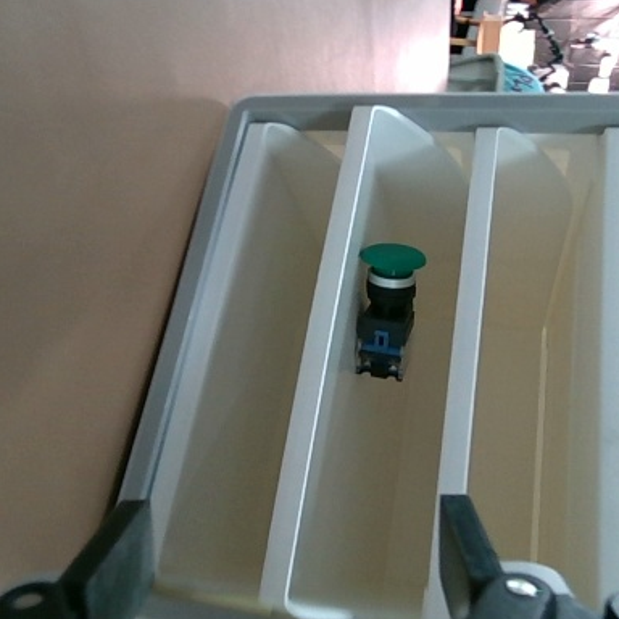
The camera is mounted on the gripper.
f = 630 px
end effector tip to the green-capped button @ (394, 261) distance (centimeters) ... 21.8
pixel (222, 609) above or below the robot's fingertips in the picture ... below
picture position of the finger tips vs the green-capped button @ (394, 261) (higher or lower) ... lower
